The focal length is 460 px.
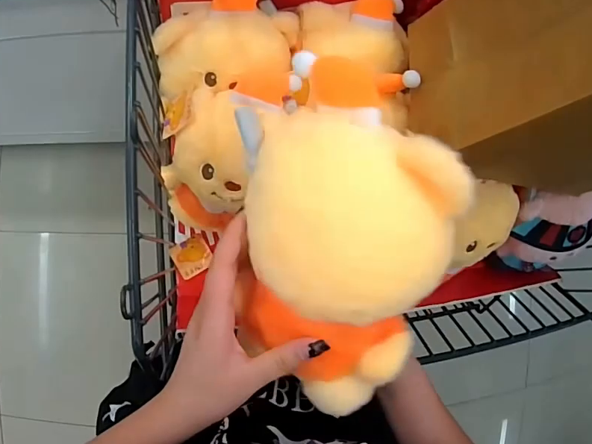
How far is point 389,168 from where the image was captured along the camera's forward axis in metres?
0.23

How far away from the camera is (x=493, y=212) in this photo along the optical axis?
0.49 m

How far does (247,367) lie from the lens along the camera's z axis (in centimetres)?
26.9

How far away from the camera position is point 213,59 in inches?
17.24

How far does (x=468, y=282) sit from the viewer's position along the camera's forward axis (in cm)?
62.8

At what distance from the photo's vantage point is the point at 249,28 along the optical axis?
0.43 meters

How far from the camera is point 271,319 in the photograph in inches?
11.56

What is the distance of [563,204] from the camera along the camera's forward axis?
1.710 ft

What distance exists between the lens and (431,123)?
40.3 cm

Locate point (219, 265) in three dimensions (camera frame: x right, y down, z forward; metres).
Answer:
(-0.049, 0.028, 0.293)
